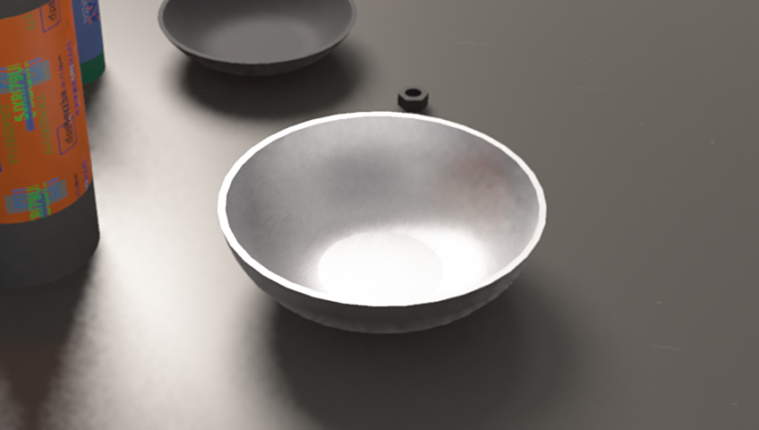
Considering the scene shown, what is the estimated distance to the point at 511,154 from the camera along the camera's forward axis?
29.30 inches

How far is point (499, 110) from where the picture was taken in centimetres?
86.6

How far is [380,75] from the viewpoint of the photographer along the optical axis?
0.897 m

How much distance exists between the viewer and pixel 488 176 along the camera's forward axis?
757 millimetres

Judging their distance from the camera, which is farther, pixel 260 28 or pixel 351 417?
pixel 260 28

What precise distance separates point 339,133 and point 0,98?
0.188 metres

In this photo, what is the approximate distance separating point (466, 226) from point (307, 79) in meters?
0.186

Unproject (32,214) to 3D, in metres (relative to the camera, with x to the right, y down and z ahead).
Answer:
(-0.168, 0.000, 0.704)

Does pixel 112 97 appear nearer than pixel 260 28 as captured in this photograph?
Yes

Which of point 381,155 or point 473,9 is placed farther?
point 473,9

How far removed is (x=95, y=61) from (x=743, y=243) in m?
0.397

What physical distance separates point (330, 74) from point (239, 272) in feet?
0.655

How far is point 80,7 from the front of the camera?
85.4 centimetres

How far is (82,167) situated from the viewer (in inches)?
28.25

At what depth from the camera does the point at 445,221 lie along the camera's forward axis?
763mm

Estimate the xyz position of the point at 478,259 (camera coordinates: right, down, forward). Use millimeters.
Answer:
(50, 22, 737)

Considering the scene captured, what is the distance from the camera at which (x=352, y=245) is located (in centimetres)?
75.2

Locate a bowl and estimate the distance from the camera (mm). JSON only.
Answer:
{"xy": [381, 219], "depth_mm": 769}
